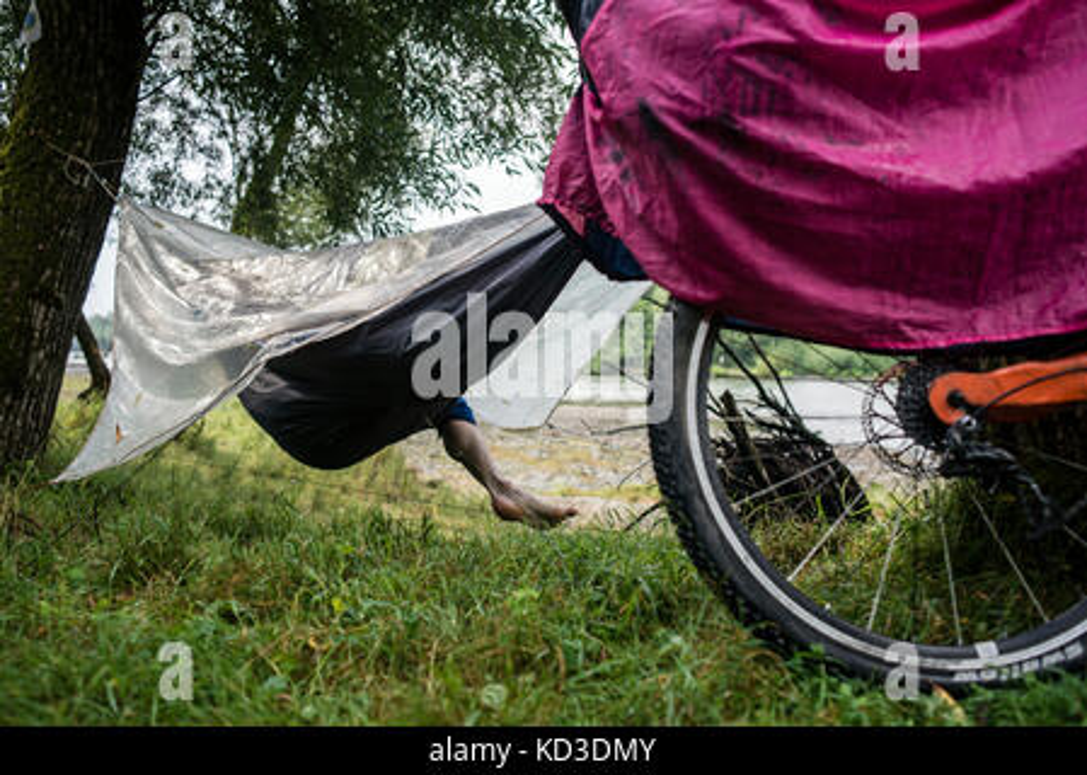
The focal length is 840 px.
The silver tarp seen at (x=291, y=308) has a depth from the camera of 2.4 m.
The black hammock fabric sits 2.3 m from the camera.
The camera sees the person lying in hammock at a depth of 2.6 m.
